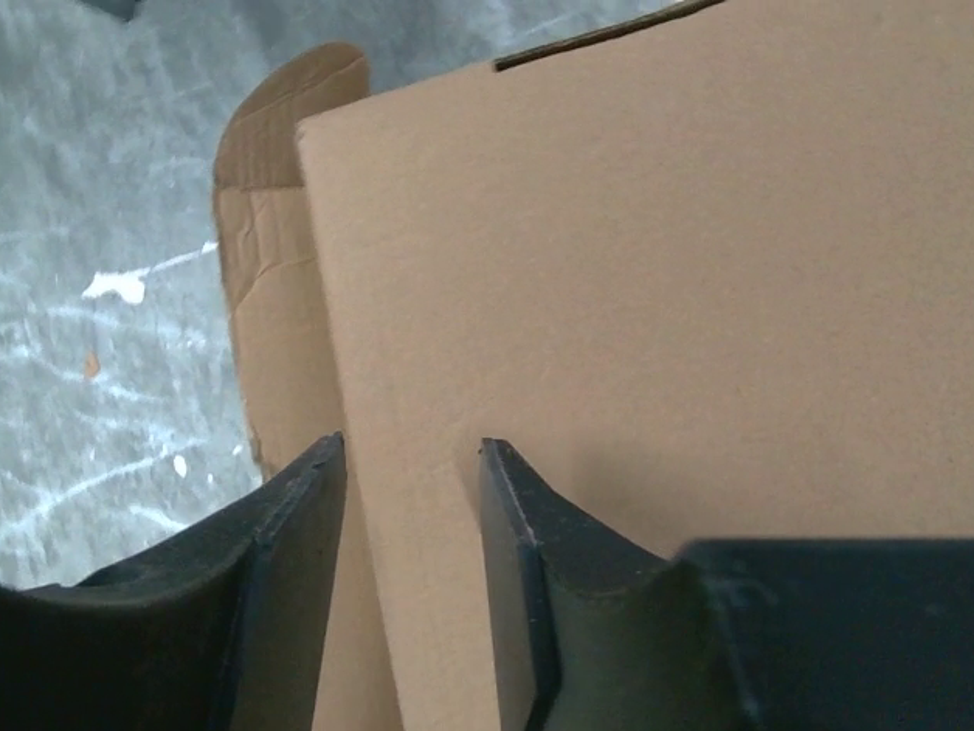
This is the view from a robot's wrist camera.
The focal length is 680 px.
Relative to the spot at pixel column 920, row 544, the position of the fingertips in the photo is higher.
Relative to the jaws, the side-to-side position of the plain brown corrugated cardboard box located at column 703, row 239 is 7cm right.
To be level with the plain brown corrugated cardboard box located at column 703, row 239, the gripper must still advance 5cm.
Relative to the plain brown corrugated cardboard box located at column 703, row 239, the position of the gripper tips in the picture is lower.
